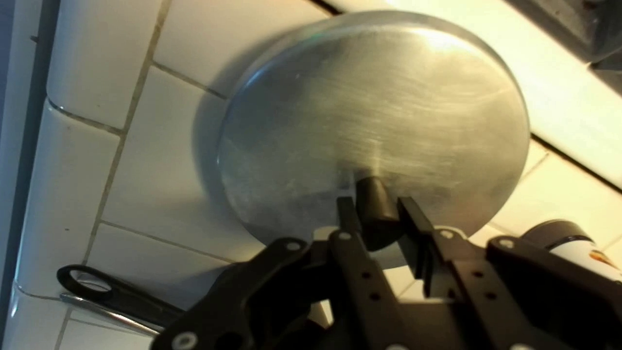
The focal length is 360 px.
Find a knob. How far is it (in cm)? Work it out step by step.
Pixel: (375, 199)
Edges: (368, 177), (386, 246)
Apparent size = sqrt((386 - 368)**2 + (246 - 177)**2) = 71 px
Actual size ~ 3.4 cm
Depth = focal length * actual size / apparent size = 360 * 3.4 / 71 = 17.2 cm
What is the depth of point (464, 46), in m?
0.136
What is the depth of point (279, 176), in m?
0.176
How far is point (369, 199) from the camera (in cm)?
15.9
